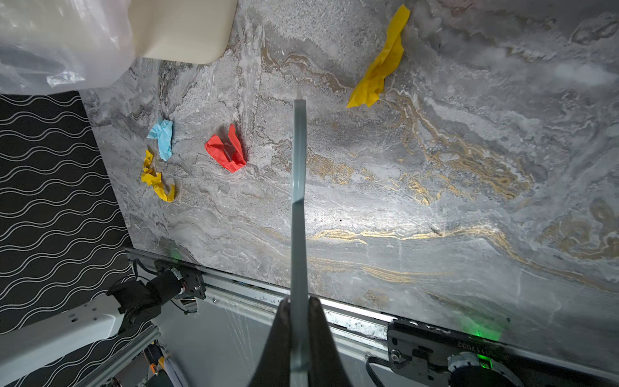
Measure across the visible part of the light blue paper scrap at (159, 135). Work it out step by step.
Actual size ≈ 6.5 cm
Edge pixels: (159, 155), (160, 120)
Size in the image = √((160 - 159)² + (155 - 120)²) = 35 px
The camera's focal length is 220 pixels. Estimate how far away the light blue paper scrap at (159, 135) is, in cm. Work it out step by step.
Distance from the camera = focal length · actual size / size in the image = 220 · 6.5 / 35 = 40.9 cm
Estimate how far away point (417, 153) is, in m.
0.224
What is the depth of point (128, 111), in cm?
48.3
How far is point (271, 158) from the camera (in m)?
0.319
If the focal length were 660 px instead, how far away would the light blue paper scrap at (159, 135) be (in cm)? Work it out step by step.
Distance from the camera = focal length · actual size / size in the image = 660 · 6.5 / 35 = 122.6 cm
